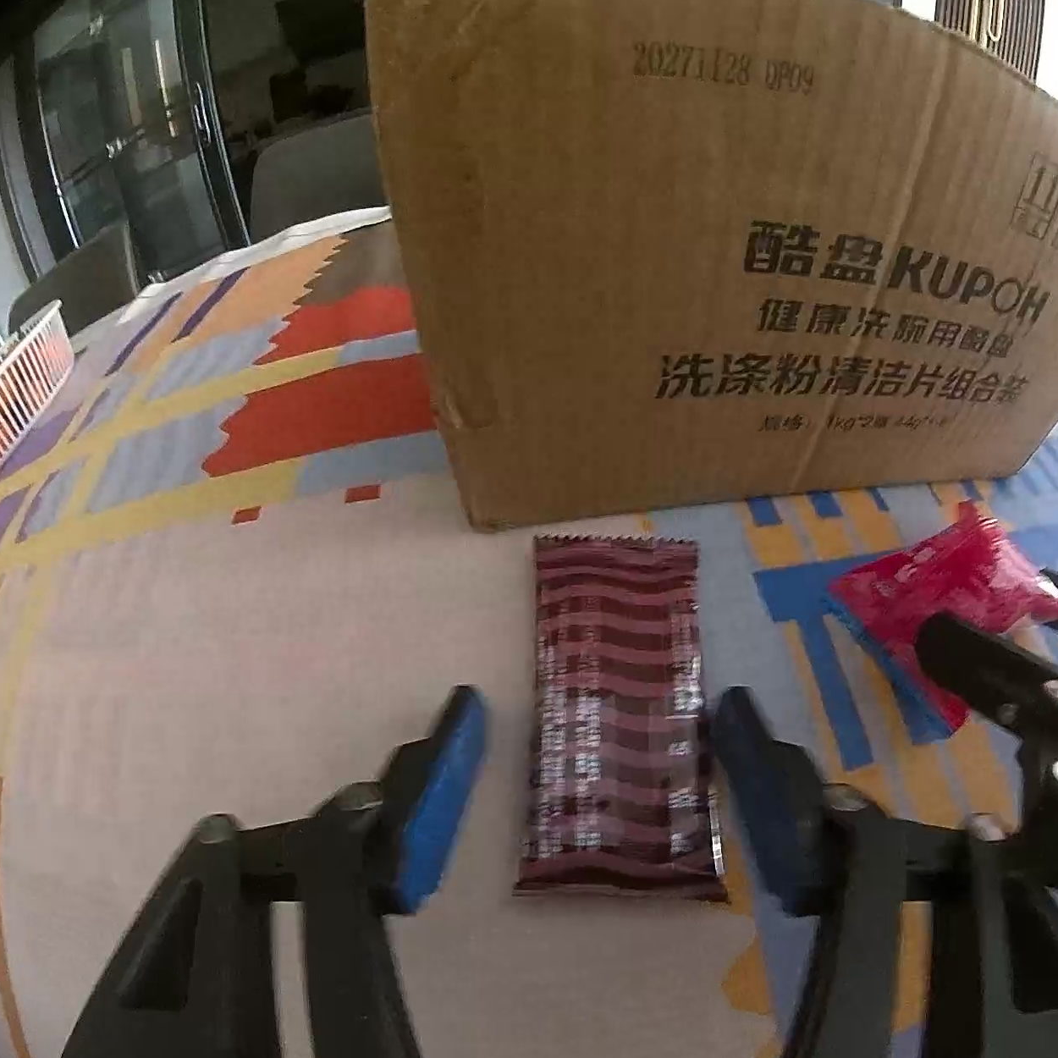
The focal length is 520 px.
To reach the large cardboard box at (734, 272), which way would the pouch need to slide across the image, right or left?
Answer: left
Taking the pouch as the reference point, is the dark red striped snack packet to the right or to the left in the picture?
Answer: left
In the camera image, is the large cardboard box at (734, 272) up or down from the dark red striped snack packet?
Answer: up
